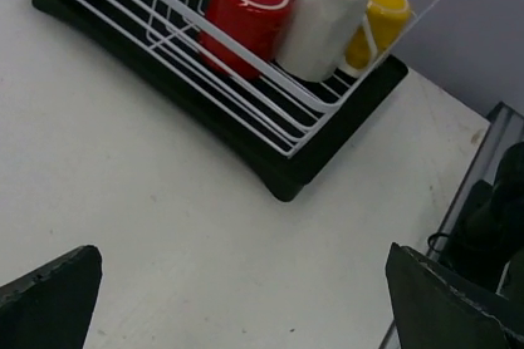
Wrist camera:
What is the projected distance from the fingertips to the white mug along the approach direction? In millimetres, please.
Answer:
408 mm along the approach axis.
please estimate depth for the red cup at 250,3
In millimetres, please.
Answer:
About 483 mm from the camera.
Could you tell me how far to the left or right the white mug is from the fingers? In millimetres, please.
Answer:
78 mm to the right.
